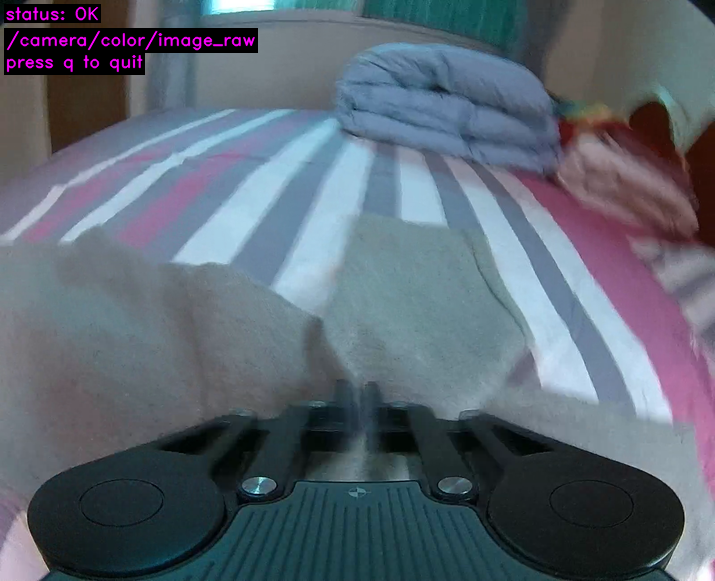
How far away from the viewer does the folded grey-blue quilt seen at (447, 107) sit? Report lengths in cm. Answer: 61.5
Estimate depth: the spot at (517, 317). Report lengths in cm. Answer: 23.1
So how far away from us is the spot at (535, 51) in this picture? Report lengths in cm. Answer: 102.8
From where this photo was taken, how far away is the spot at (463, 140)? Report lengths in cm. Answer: 64.7
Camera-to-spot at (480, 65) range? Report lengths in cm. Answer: 54.0
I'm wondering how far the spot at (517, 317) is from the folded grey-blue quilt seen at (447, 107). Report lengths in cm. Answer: 59.3
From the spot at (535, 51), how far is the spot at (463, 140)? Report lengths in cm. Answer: 106.1
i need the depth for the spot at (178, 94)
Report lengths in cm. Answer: 117.6
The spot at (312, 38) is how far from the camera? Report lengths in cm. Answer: 113.0
